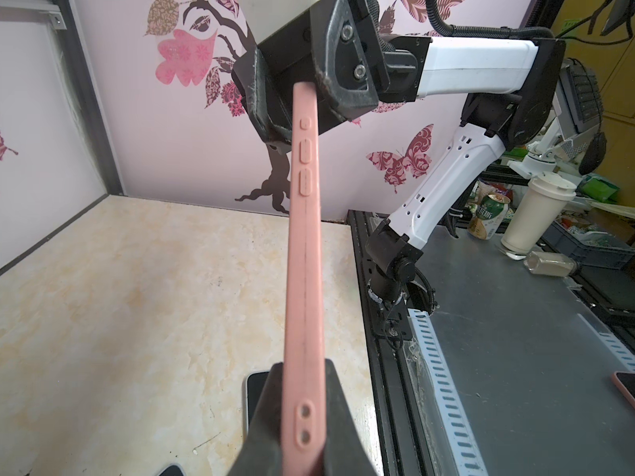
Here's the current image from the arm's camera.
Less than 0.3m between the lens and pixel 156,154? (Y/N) N
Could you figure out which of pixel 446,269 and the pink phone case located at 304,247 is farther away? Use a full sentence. When pixel 446,269 and the pink phone case located at 304,247 are compared by camera distance, the farther is pixel 446,269.
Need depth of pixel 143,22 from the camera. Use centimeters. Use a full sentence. The estimated depth of pixel 143,22 from the camera is 56.5cm.
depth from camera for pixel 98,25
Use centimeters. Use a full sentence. From the viewpoint of this photo, pixel 98,25 is 56.8cm away.
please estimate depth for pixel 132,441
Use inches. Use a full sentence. Pixel 132,441 appears at a camera distance of 12.7in.
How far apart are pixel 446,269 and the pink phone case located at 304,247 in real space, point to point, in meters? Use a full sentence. A string stretched from pixel 446,269 to the pink phone case located at 304,247 would measure 0.665m.
